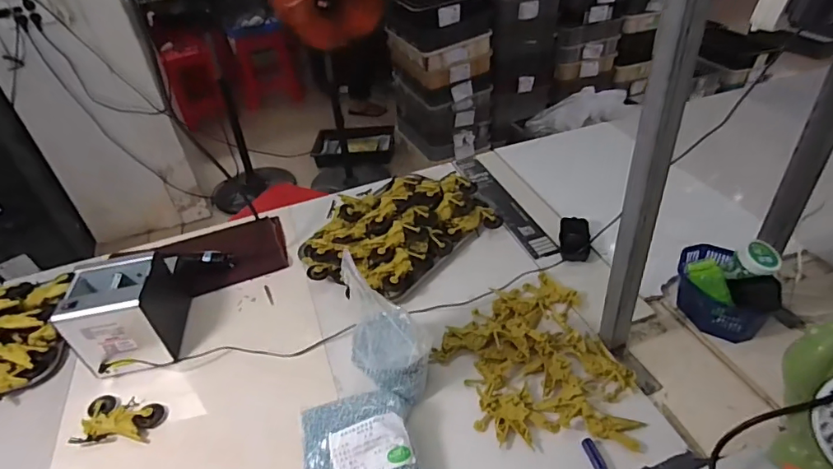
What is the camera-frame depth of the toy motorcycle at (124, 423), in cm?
73.6
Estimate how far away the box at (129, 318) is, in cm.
81.6
